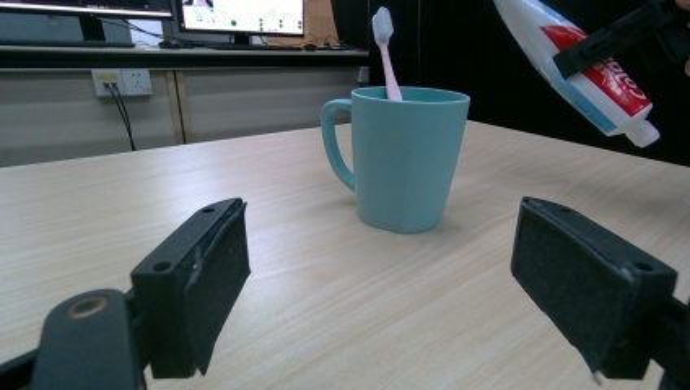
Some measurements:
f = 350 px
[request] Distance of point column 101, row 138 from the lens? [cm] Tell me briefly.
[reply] I'd say 120.4 centimetres.
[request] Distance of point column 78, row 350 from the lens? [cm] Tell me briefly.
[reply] I'd say 5.0 centimetres.
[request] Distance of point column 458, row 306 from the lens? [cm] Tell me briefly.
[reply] I'd say 19.9 centimetres.
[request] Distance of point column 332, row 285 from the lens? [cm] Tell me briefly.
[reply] I'd say 21.3 centimetres.
